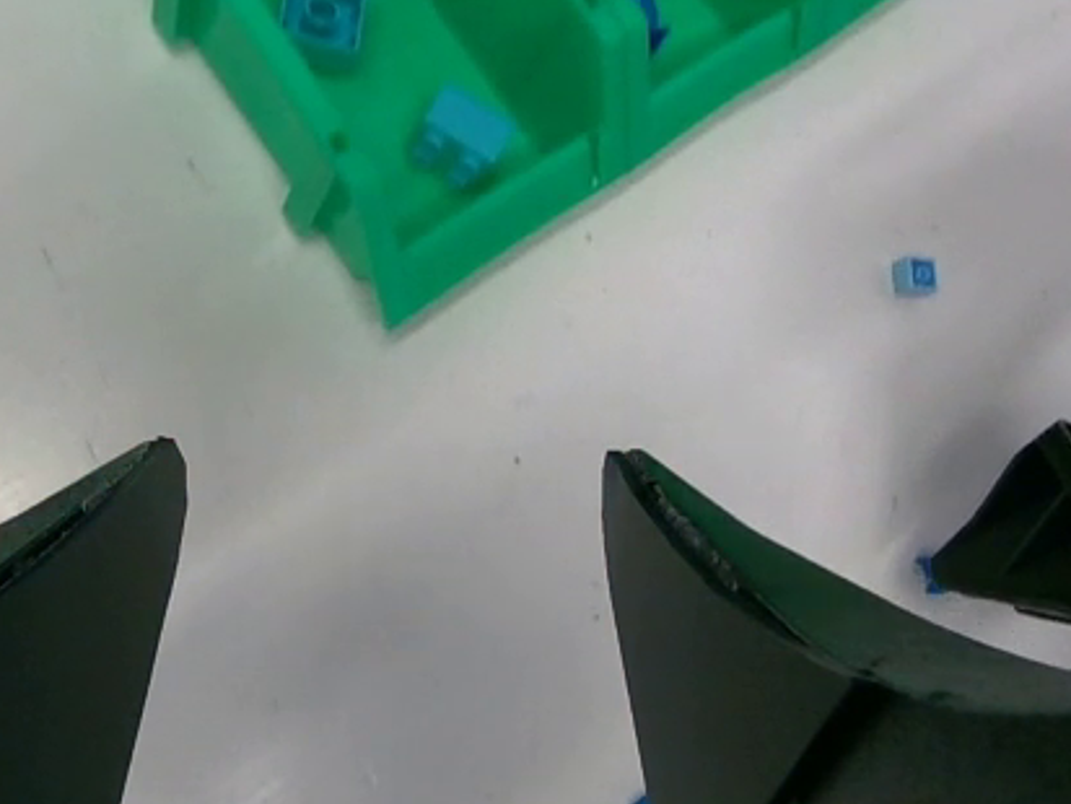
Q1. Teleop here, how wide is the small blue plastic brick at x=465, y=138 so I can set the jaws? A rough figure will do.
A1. Approximately 3 centimetres.

